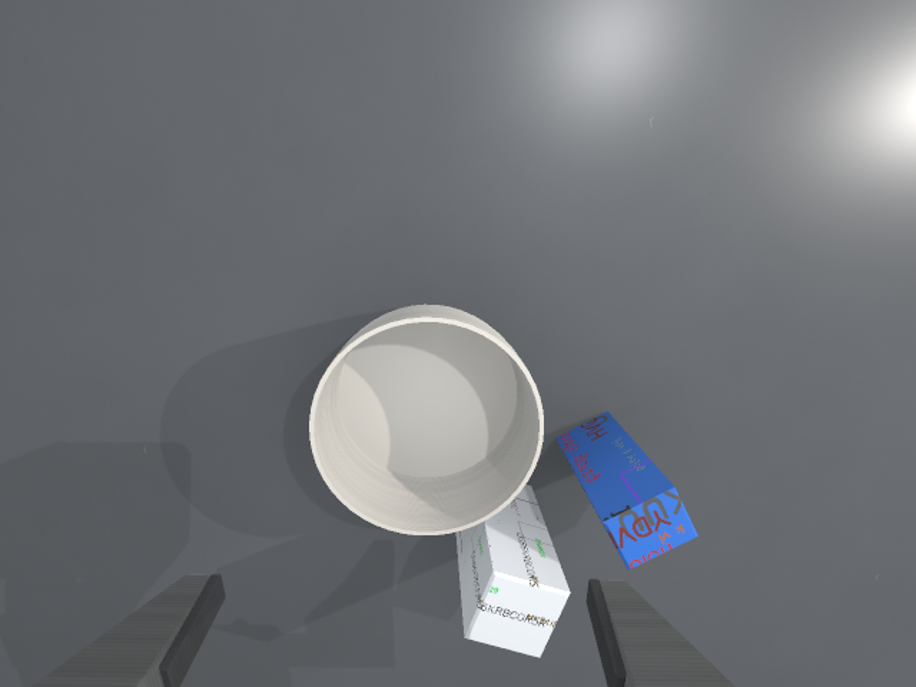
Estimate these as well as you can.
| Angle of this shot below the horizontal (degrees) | 76 |
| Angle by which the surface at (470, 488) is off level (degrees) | 86 |
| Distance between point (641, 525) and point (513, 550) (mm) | 38 |
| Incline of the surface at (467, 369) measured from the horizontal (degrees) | 0 |
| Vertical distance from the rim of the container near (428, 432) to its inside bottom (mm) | 32 |
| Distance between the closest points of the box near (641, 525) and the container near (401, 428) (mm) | 16 |
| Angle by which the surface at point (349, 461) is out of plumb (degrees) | 4 |
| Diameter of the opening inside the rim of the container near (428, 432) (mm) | 67 |
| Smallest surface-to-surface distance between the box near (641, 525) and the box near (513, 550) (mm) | 17 |
